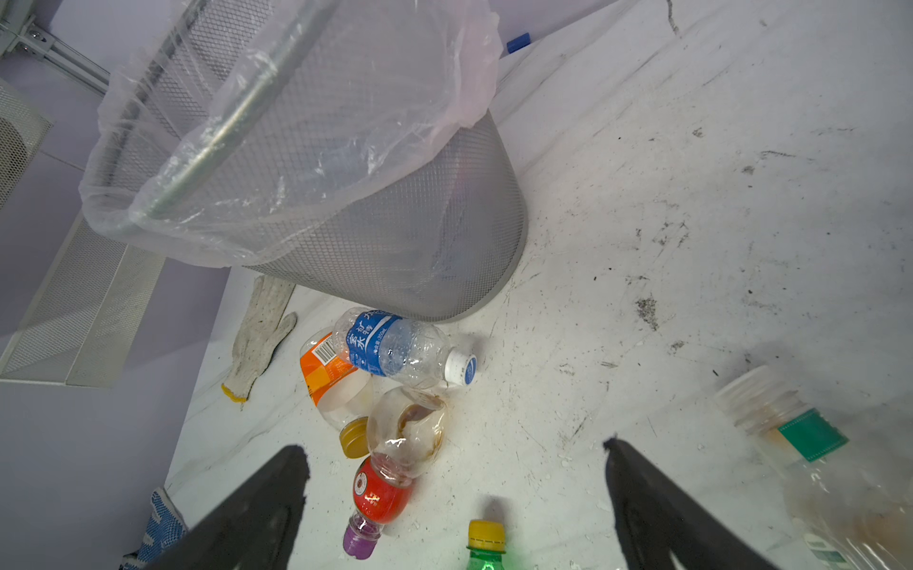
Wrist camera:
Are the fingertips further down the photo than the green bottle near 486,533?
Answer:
No.
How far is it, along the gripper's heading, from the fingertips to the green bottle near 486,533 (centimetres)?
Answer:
8.1 cm along the approach axis.
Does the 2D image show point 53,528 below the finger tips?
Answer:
Yes.
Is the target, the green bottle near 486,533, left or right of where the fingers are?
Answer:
Right!
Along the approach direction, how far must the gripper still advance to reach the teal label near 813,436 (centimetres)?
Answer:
5.9 cm forward.
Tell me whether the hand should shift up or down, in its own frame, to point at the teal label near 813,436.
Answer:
Move down.
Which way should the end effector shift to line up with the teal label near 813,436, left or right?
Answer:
Right.
